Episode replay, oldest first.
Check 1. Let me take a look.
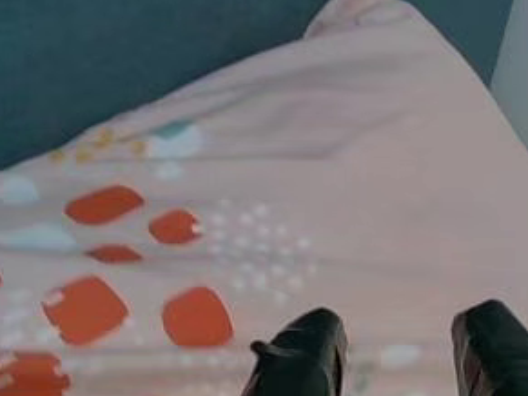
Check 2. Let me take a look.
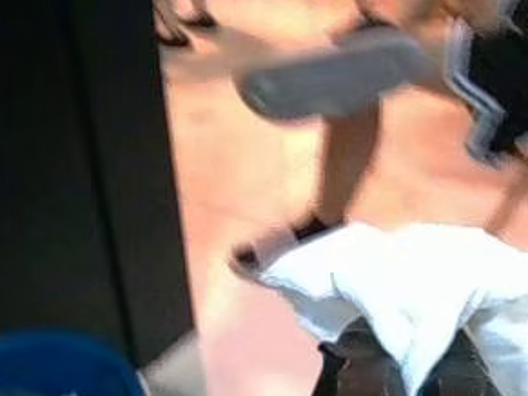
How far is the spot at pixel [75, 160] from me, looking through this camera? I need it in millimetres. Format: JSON {"result_mm": 965}
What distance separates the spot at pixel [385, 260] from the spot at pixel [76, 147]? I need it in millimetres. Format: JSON {"result_mm": 903}
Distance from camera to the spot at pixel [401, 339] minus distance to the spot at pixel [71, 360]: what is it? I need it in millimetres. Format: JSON {"result_mm": -808}
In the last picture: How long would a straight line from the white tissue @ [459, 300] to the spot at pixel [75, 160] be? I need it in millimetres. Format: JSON {"result_mm": 916}
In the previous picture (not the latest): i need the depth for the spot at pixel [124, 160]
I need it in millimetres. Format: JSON {"result_mm": 381}
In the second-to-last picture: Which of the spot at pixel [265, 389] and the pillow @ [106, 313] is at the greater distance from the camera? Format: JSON {"result": "pillow @ [106, 313]"}
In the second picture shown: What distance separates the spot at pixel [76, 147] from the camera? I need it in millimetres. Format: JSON {"result_mm": 963}
